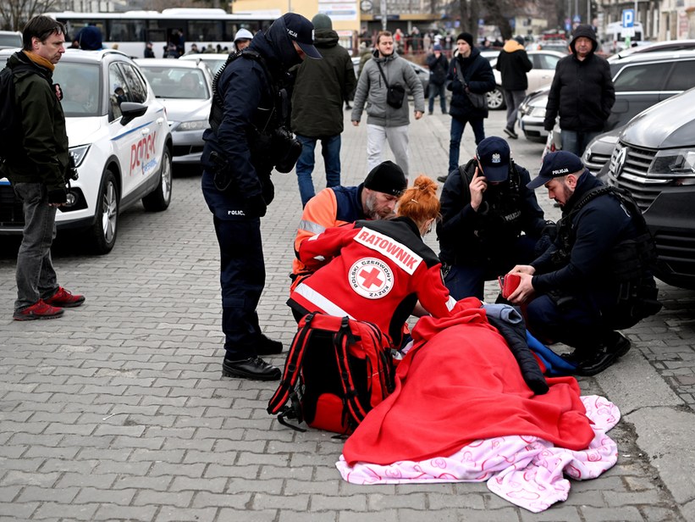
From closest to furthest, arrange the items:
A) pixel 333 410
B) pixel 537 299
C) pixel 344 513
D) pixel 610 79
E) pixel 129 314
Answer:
pixel 344 513 < pixel 333 410 < pixel 537 299 < pixel 129 314 < pixel 610 79

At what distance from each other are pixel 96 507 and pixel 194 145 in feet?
34.7

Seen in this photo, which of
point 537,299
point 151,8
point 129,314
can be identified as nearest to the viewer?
point 537,299

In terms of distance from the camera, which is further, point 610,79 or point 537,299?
point 610,79

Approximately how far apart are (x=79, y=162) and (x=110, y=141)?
0.59m

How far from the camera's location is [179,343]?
6179mm

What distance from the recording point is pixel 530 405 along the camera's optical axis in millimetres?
4275

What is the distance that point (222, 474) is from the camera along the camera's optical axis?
418 centimetres

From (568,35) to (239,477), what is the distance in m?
73.4

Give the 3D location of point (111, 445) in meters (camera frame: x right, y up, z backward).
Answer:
(-1.11, -0.86, -4.52)

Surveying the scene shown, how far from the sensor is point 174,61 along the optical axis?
51.6 feet

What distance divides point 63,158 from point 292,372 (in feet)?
9.40

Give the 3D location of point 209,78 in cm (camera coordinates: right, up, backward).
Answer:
(-225, 298, -1570)

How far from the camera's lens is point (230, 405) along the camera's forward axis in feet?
16.6

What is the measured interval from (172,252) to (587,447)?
5.55 m

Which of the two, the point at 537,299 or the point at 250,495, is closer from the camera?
the point at 250,495

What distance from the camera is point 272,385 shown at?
534 cm

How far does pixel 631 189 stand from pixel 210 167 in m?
2.83

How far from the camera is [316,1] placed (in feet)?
177

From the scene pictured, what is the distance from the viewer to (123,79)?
991 centimetres

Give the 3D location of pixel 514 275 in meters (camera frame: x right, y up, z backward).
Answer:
(1.00, -0.09, -5.74)

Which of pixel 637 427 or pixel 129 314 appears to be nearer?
pixel 637 427

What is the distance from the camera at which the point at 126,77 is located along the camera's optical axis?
397 inches
